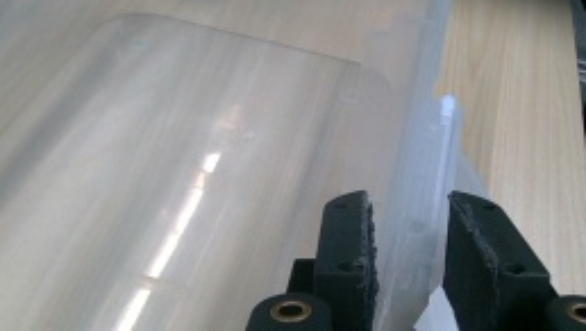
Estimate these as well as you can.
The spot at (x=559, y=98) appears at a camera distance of 28.2 cm.
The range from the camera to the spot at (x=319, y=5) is 32.5 cm.
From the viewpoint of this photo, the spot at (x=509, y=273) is 6.9 cm away.
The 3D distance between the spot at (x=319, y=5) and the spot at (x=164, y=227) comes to 18.1 cm.
